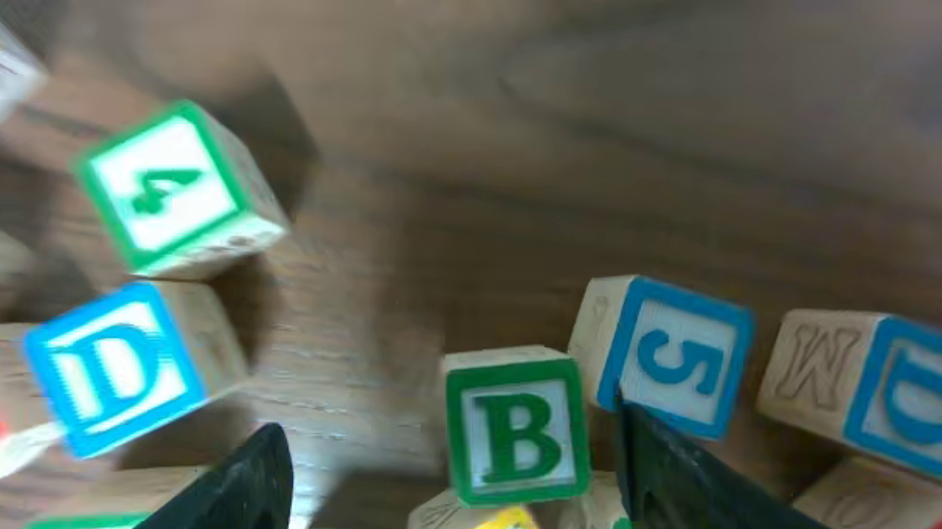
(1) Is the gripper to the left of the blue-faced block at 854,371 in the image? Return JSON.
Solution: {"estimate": true}
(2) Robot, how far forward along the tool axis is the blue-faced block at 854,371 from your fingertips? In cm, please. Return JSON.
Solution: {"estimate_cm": 2.3}
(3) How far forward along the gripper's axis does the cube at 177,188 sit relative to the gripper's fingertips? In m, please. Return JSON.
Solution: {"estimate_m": 0.037}
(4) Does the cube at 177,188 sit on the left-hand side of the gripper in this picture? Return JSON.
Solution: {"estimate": true}
